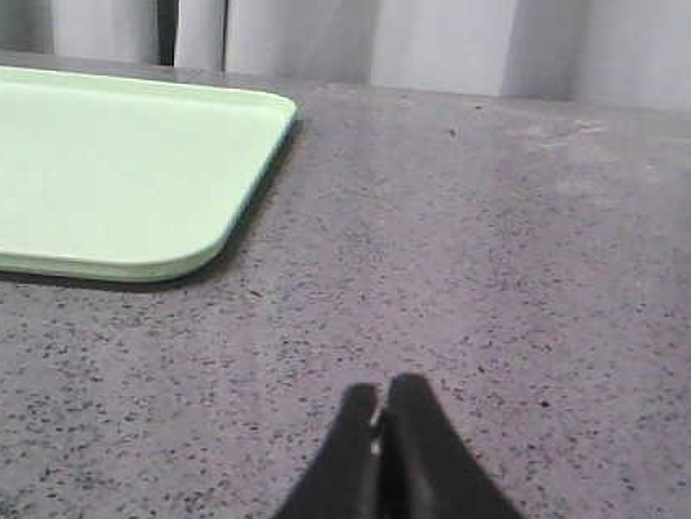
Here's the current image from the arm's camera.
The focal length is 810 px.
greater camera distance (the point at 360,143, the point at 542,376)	the point at 360,143
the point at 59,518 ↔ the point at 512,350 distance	16.5 cm
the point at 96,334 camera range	30.1 cm
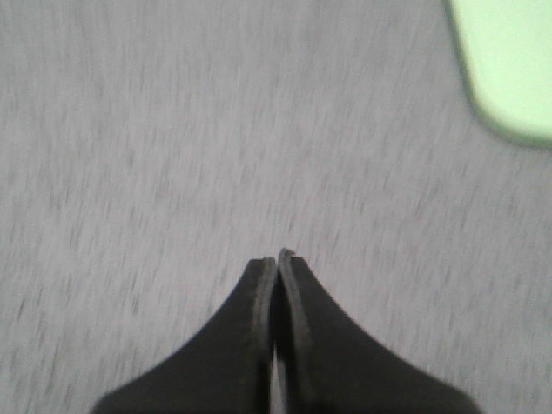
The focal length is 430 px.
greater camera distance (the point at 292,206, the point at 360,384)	the point at 292,206
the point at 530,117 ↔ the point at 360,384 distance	29.8 cm
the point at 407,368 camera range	6.8 cm
